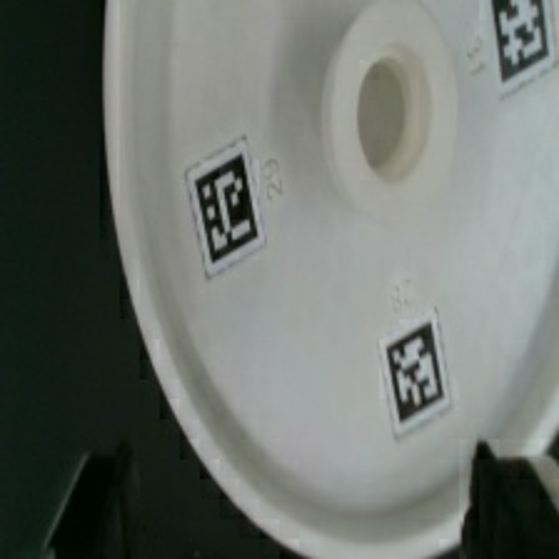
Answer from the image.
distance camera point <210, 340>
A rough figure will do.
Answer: 16 centimeters.
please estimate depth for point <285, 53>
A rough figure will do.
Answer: 16 centimeters.
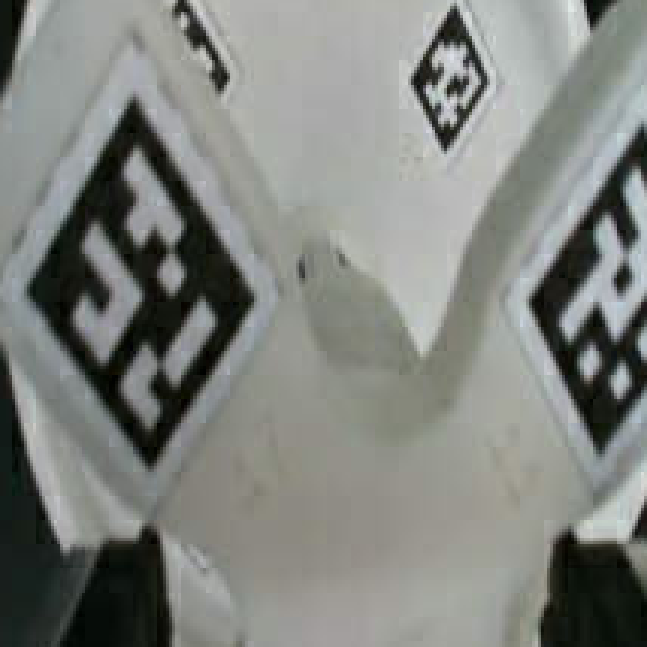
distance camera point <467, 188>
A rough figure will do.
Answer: 18 centimeters.
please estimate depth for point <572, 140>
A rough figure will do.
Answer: 6 centimeters.
